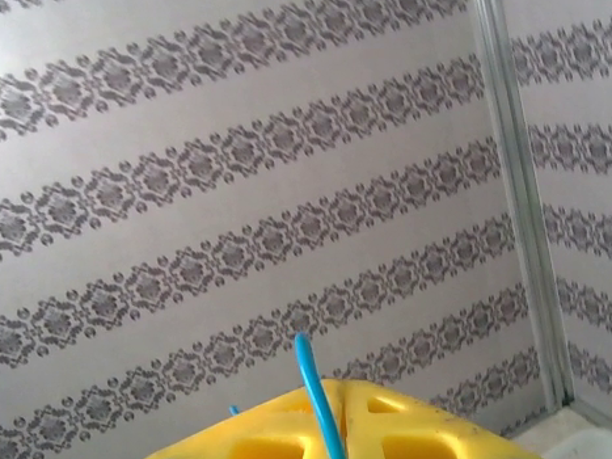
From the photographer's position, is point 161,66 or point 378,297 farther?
point 378,297

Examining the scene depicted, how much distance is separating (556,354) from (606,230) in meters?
0.30

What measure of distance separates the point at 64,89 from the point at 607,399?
3.138 feet

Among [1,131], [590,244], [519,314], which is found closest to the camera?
[1,131]

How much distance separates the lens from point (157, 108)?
66.9 cm

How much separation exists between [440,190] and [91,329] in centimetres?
54.6

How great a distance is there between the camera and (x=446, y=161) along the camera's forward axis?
0.81 metres

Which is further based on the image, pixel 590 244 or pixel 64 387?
pixel 590 244

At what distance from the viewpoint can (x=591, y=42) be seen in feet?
2.06

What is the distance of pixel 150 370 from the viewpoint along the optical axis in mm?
735

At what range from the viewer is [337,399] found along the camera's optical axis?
83 millimetres

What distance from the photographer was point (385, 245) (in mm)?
804

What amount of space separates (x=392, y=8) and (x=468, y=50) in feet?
0.47

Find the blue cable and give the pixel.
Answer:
(317,395)

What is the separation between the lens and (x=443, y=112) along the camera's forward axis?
2.581ft

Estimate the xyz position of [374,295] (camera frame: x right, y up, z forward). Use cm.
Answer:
(10.8, -10.4, 81.4)

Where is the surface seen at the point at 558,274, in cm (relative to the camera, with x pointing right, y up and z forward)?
(43.5, -7.8, 85.8)

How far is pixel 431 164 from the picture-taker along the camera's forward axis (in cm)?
80.0
